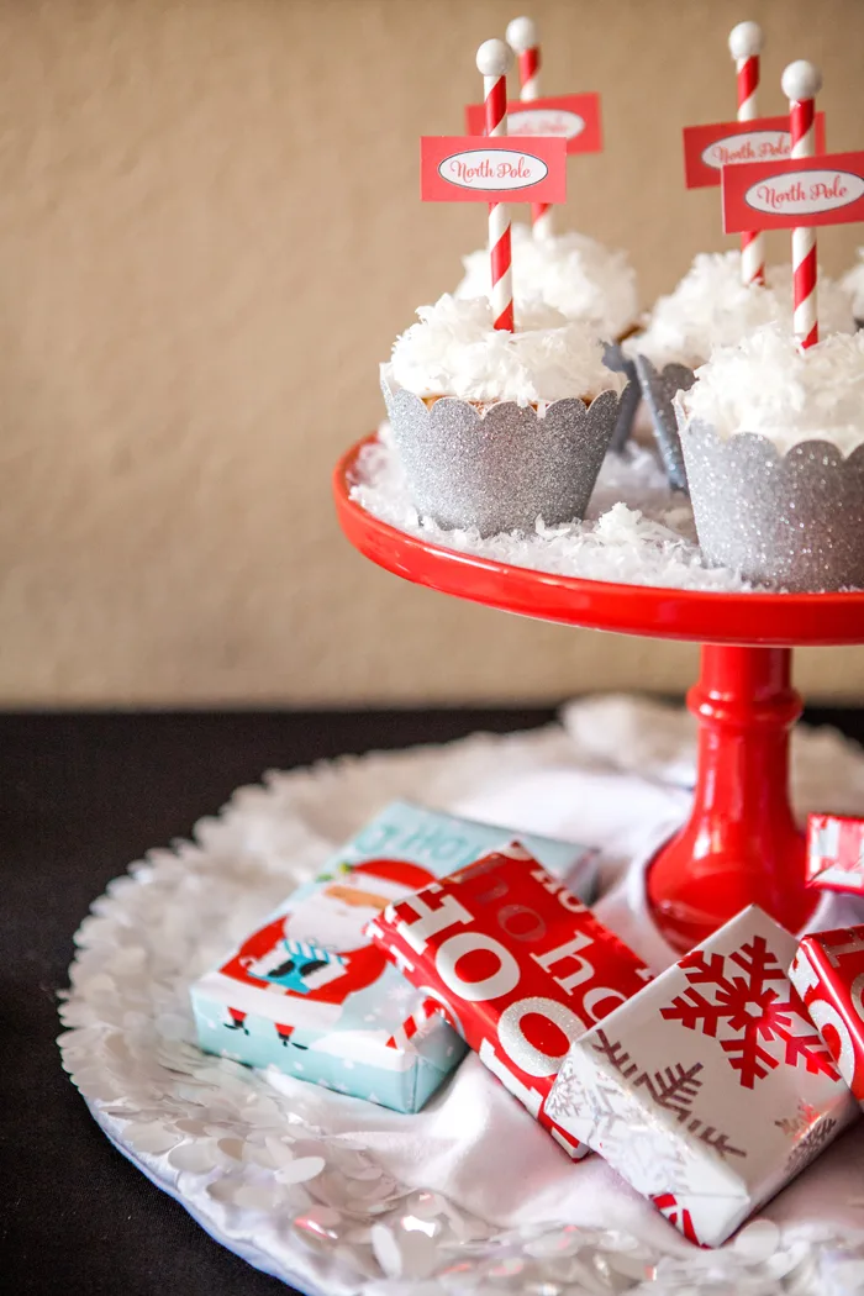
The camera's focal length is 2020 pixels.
The picture puts the red pedestal base at x=736, y=805 at a depth of 67.9 cm.
The camera's distance to the red and white striped gift wrap at x=512, y=968 comes out to 61.3 cm.
Looking through the camera, the silver glitter cupcake wrapper at x=500, y=458 is about 60.8 cm away.
The depth of the spot at x=125, y=806 exceeds that of the red and white striped paper straw at x=498, y=211 by 20.1 cm.
Between the red and white striped paper straw at x=498, y=211 and the red and white striped gift wrap at x=512, y=968, the distance is 23.1 cm.
The camera is separated from the small gift package at x=342, y=973 by 63.9 cm.
